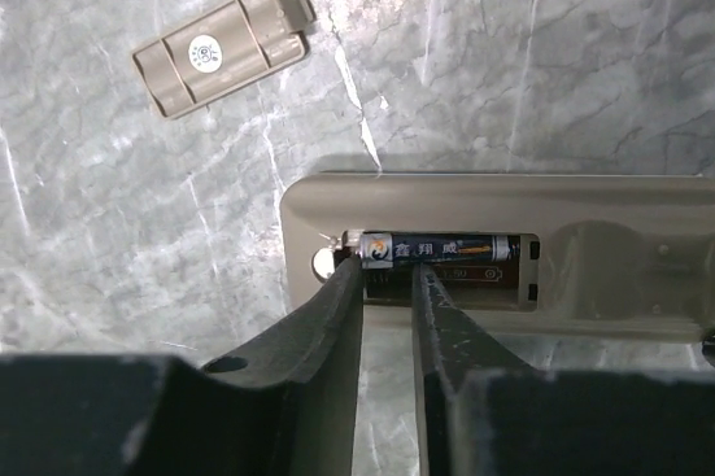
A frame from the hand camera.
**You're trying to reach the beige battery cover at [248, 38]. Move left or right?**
left

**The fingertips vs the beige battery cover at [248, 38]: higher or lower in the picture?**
lower

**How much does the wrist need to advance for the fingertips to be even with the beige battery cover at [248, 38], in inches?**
2.3 inches

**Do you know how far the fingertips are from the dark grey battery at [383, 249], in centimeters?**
0.8 centimeters

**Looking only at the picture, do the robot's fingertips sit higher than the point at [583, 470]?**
yes

